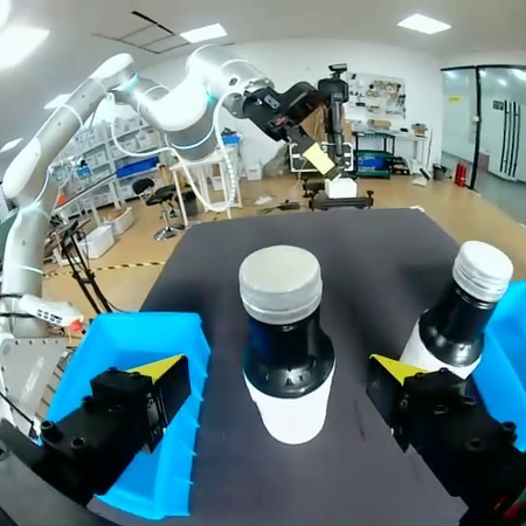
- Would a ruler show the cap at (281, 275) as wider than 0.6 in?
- Yes.
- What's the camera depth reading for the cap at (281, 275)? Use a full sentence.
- Seen from the camera, the cap at (281, 275) lies at a depth of 4.2 in.
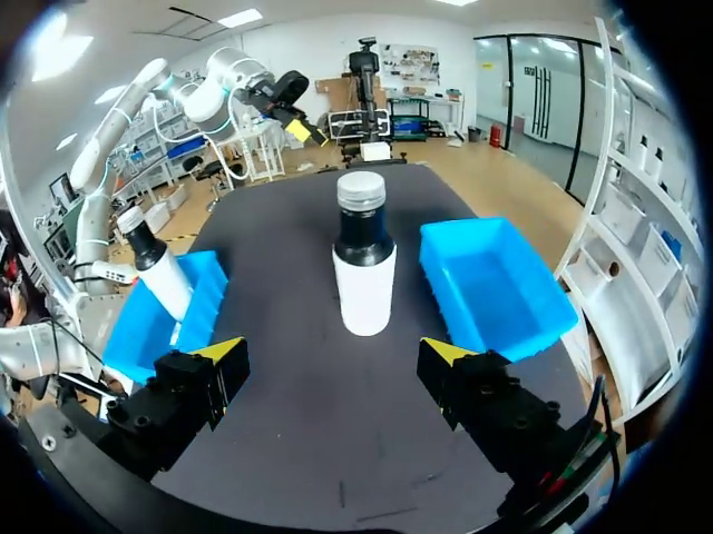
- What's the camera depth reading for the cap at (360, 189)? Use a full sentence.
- Seen from the camera, the cap at (360, 189) lies at a depth of 7.0 in.
